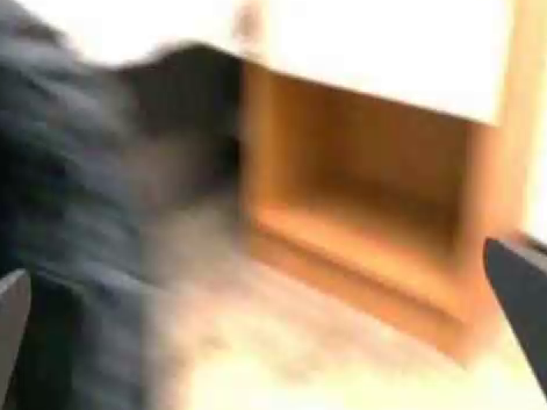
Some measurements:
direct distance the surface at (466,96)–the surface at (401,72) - 92 millimetres
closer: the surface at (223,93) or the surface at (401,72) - the surface at (401,72)
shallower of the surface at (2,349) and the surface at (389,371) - the surface at (2,349)
